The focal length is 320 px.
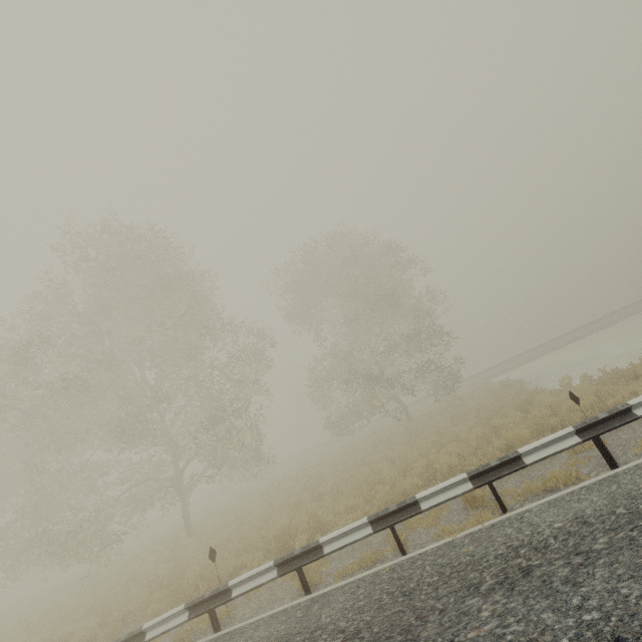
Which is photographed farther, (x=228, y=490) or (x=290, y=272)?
(x=228, y=490)

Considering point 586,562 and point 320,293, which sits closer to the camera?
point 586,562

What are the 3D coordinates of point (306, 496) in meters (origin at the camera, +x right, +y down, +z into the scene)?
(-0.64, 7.66, 14.04)

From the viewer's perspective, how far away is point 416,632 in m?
3.68

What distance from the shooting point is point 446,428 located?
1573 cm

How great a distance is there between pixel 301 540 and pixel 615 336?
31254 mm

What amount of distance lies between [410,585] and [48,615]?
1728cm

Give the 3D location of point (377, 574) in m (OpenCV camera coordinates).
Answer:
(0.96, 4.31, 5.46)

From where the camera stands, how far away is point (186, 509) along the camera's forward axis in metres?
17.9

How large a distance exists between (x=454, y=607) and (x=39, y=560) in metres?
25.9

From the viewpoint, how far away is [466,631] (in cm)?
337

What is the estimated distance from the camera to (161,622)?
249 inches

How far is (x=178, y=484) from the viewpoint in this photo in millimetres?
18438

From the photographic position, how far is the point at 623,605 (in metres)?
2.88

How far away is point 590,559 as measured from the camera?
3.59 metres

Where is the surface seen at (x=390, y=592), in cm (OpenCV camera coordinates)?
(103, 399, 472)

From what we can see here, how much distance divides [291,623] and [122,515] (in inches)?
782

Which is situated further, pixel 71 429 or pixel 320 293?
pixel 320 293

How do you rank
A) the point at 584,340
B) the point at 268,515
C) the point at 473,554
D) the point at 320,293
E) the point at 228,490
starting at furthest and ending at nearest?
1. the point at 228,490
2. the point at 584,340
3. the point at 320,293
4. the point at 268,515
5. the point at 473,554

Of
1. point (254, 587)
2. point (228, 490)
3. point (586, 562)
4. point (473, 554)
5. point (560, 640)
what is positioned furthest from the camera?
point (228, 490)

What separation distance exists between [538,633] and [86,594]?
2079 centimetres

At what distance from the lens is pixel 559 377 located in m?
18.0
